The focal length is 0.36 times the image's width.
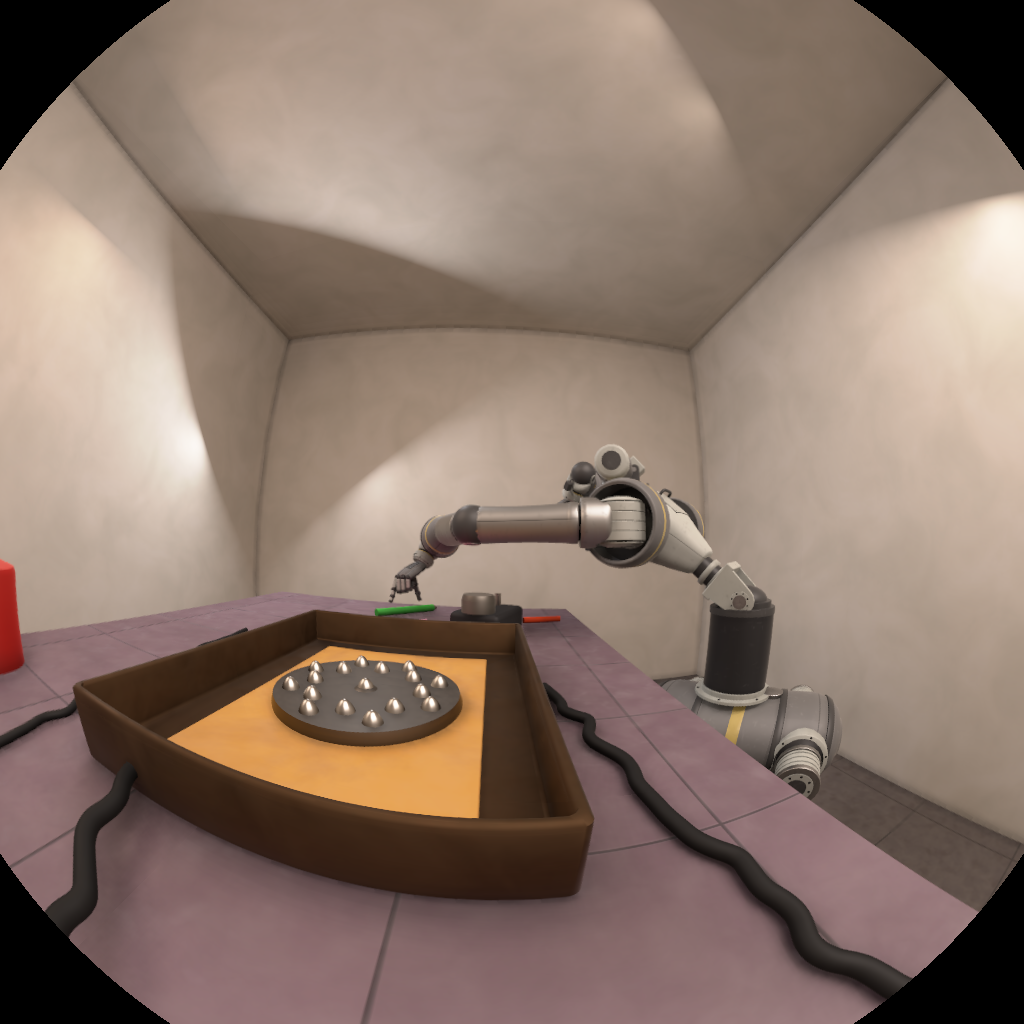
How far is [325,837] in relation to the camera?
0.408ft

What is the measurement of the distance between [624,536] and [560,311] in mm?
2075

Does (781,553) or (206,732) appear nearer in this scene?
(206,732)

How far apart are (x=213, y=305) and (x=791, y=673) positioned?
3.792 meters

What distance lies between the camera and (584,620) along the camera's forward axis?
2324mm

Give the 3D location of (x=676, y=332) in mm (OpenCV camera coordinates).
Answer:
(1211, -1322, 2328)

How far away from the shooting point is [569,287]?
197.6cm

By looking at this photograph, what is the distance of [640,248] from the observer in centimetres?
155.6

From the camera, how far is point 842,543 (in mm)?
1166

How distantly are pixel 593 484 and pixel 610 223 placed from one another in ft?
4.612

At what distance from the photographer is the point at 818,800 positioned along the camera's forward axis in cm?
70.1

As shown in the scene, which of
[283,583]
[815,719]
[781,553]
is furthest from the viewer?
[283,583]

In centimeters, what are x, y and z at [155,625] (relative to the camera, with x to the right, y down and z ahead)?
(-73.4, 23.4, 48.5)

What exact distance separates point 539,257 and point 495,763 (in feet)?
7.172

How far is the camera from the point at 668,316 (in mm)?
2149

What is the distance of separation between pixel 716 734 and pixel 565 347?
8.618 ft

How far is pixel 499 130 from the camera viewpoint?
901 millimetres

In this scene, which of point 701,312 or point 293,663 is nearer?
point 293,663

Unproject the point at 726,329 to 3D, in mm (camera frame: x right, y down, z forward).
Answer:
(1453, -1236, 2011)

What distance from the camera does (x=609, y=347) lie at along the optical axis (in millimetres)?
2522

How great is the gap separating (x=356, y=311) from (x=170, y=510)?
1761 millimetres

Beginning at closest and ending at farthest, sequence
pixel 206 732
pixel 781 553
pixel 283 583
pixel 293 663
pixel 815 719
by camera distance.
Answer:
pixel 206 732 < pixel 293 663 < pixel 815 719 < pixel 781 553 < pixel 283 583
